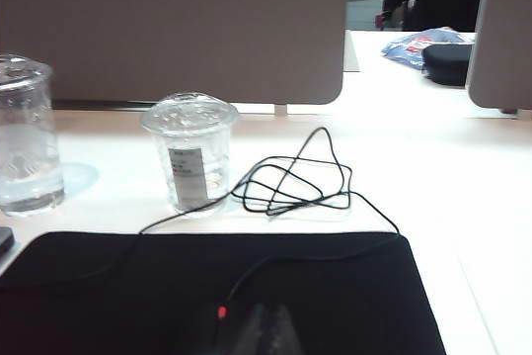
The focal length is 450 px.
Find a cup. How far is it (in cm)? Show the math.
Position in the image: (191, 123)
Edge pixels: (180, 92), (218, 198)
Size in the image = √((218 − 180)² + (198 − 92)²) = 113 px
True size ≈ 12.0 cm
Distance from the camera = focal length × true size / size in the image = 450 × 12.0 / 113 = 47.8 cm
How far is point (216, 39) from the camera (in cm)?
69.7
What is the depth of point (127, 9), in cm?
68.0
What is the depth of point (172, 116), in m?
0.444
